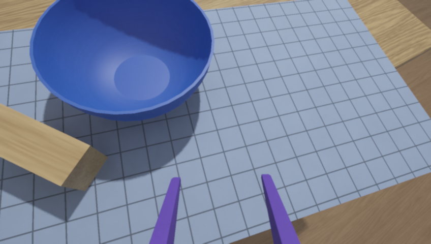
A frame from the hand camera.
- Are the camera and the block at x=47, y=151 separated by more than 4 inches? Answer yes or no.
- yes
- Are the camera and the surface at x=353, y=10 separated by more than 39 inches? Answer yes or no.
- no
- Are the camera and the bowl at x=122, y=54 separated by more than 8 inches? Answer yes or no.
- yes
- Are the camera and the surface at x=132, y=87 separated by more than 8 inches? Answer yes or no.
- yes
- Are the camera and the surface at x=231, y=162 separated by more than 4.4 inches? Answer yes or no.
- yes
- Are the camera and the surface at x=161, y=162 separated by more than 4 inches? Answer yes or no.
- yes
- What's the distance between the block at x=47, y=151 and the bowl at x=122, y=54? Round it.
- around 7 inches
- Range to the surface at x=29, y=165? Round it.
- around 8 inches
